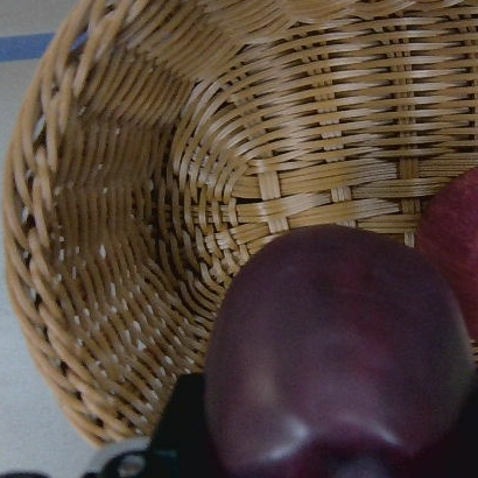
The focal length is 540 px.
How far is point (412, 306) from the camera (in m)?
0.12
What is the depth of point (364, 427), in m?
0.10
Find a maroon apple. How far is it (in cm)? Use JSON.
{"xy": [342, 373], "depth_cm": 10.5}
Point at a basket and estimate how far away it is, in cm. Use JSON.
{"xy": [259, 81], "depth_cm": 23.7}
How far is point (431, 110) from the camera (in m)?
0.24
